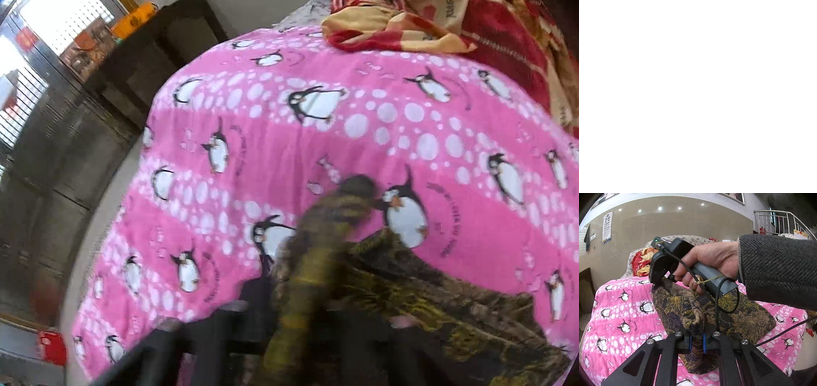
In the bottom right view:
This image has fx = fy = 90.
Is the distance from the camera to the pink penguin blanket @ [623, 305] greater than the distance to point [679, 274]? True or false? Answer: True
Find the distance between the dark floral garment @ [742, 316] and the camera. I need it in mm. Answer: Around 269 millimetres
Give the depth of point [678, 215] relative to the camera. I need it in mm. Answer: Around 938 millimetres
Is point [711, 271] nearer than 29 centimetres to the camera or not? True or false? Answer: True
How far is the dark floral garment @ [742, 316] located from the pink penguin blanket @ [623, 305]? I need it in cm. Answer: Around 42.4 centimetres
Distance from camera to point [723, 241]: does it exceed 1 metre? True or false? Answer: True
